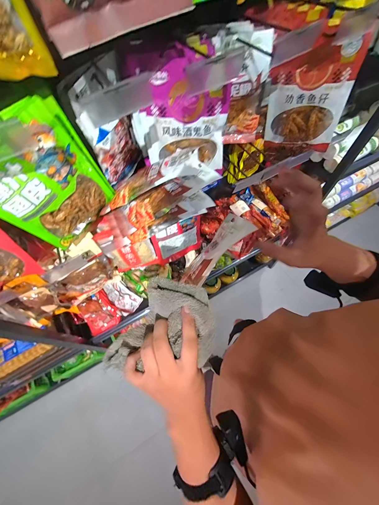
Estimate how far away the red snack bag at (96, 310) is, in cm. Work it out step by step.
Endpoints: (89, 297), (110, 329)
Real size ≈ 17.1 cm
Apparent size = √((110 - 89)² + (329 - 297)²) = 38 px
Focal length ≈ 210 px
Depth = focal length × real size / apparent size = 210 × 17.1 / 38 = 94.5 cm
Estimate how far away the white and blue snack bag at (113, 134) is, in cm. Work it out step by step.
Endpoints: (88, 64), (122, 183)
Real size ≈ 30.7 cm
Apparent size = √((122 - 88)² + (183 - 64)²) = 124 px
Depth = focal length × real size / apparent size = 210 × 30.7 / 124 = 52.0 cm
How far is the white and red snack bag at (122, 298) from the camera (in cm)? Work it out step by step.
Endpoints: (107, 281), (136, 309)
Real size ≈ 18.6 cm
Apparent size = √((136 - 107)² + (309 - 281)²) = 40 px
Depth = focal length × real size / apparent size = 210 × 18.6 / 40 = 97.7 cm
